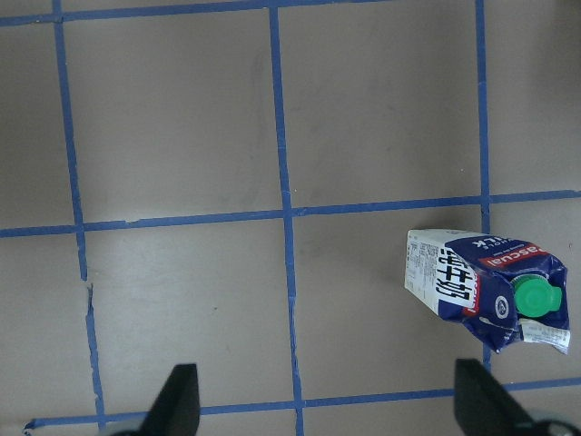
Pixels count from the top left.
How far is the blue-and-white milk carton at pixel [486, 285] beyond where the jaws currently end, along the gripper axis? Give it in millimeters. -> 194
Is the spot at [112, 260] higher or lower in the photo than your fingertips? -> higher
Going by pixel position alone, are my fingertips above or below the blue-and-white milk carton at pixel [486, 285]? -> below
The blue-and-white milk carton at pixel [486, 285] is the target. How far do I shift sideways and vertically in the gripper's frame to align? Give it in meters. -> right by 0.150 / down by 0.021
